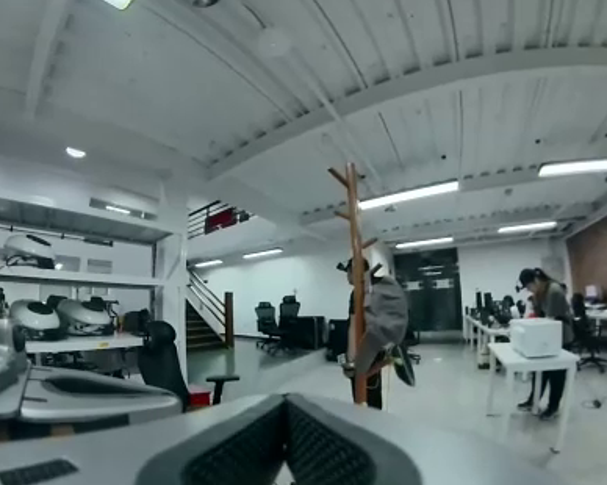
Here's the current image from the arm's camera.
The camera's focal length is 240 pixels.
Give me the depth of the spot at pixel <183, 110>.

That's 1.80 metres.

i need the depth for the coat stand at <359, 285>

0.68 metres from the camera.

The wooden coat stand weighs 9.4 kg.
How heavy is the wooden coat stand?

9.4 kg

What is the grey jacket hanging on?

A wooden coat stand

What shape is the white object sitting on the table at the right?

Boxy, like a rectangular block

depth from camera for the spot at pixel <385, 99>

Depth: 1.61 metres.

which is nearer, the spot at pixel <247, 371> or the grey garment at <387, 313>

The grey garment at <387, 313>, I think.

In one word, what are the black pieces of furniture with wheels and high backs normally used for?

Sitting

